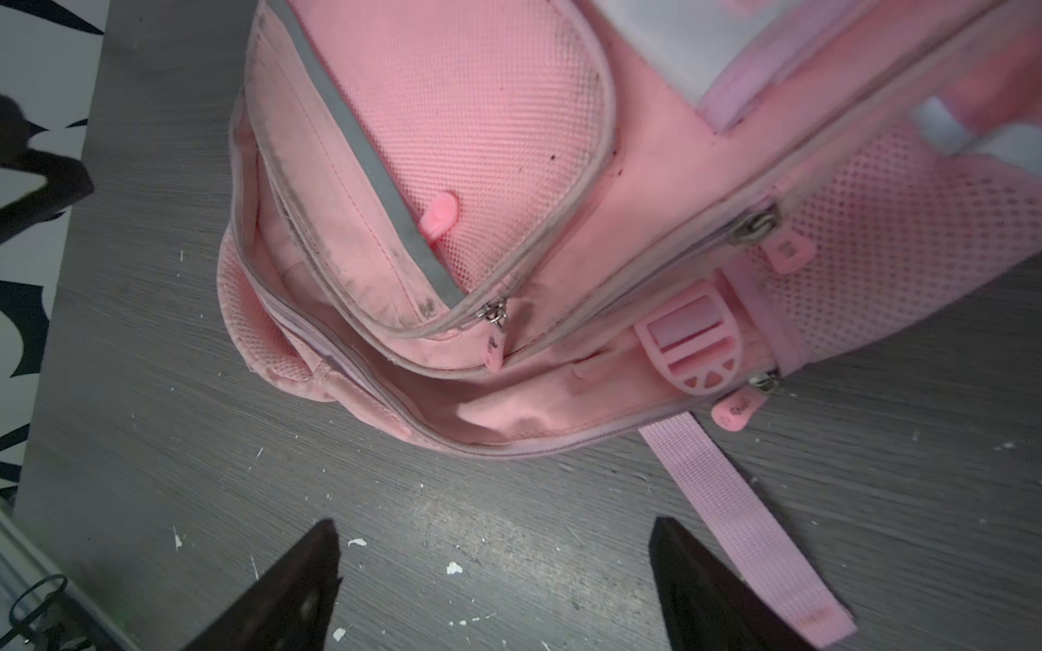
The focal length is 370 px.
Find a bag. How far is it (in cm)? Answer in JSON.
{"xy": [547, 242], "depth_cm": 13.4}
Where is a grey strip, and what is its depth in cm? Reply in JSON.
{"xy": [381, 182], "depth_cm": 16.5}
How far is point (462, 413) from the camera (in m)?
0.186
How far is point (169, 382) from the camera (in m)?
0.346
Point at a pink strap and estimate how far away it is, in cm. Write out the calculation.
Position in the image: (776, 570)
Endpoints: (723, 549), (769, 512)
Size in pixels = sqrt((769 - 723)^2 + (549 - 512)^2) = 59 px
Real size: about 2.6 cm
Depth = focal length * real size / size in pixels = 370 * 2.6 / 59 = 16.3 cm
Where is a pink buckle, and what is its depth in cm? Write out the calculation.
Position in the image: (689, 335)
Endpoints: (669, 301), (723, 387)
Size in pixels = sqrt((723 - 669)^2 + (387 - 301)^2) = 102 px
Real size: about 3.8 cm
Depth = focal length * real size / size in pixels = 370 * 3.8 / 102 = 13.8 cm
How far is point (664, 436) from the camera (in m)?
0.183
